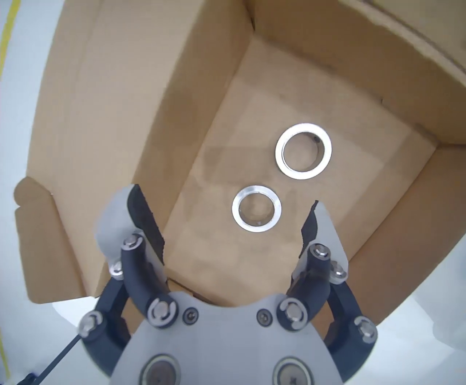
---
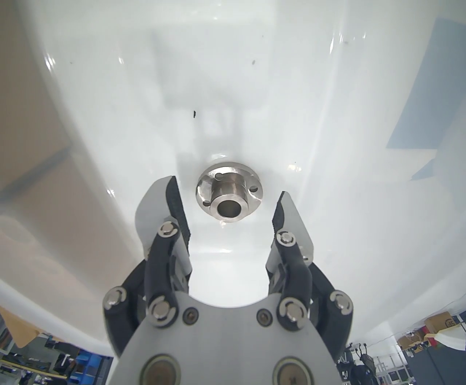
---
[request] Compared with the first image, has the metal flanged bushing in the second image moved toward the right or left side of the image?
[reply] left
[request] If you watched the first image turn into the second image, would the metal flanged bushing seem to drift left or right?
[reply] left
